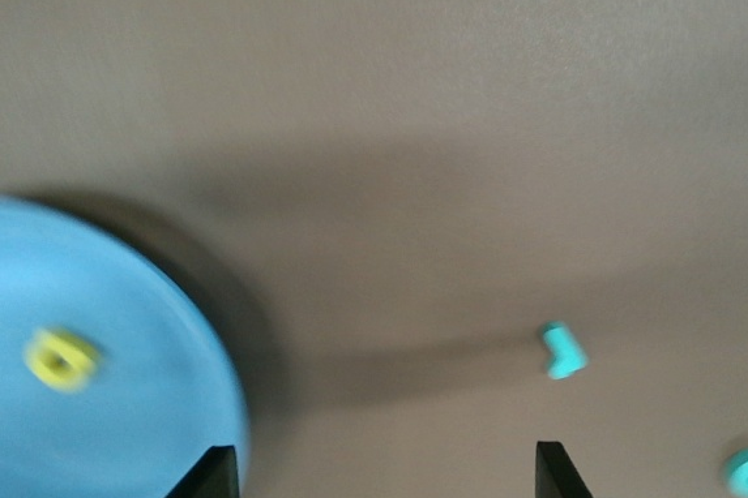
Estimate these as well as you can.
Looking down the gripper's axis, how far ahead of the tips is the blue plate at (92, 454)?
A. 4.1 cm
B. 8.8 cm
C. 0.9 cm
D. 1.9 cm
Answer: B
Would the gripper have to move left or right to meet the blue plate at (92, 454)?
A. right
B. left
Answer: B
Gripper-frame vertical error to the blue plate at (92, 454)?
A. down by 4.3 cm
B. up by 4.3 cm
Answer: A
